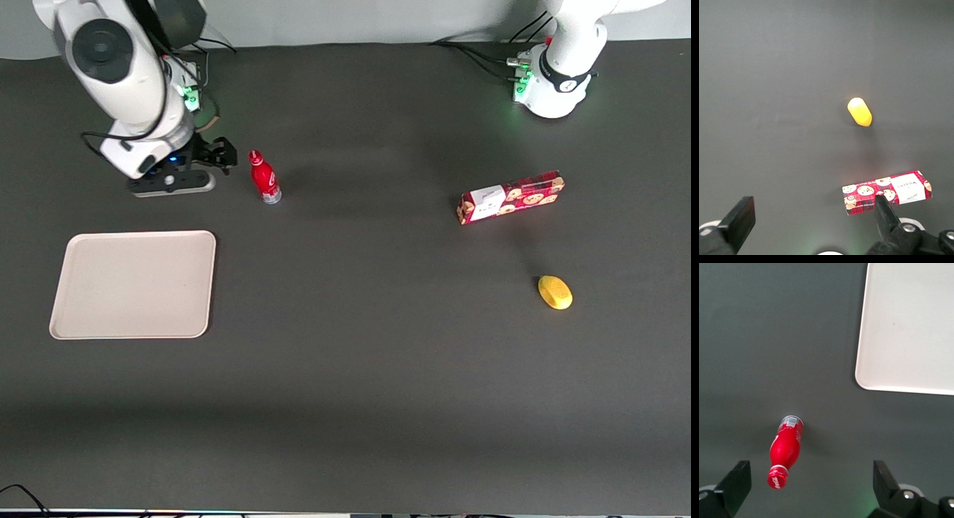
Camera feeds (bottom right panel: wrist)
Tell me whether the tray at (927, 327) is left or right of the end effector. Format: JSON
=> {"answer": "right"}
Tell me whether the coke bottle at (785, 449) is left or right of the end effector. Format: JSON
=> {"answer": "left"}
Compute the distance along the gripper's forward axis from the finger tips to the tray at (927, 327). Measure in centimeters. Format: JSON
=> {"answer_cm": 28.3}
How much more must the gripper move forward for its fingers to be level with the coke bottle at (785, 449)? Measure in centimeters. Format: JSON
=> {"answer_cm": 19.5}
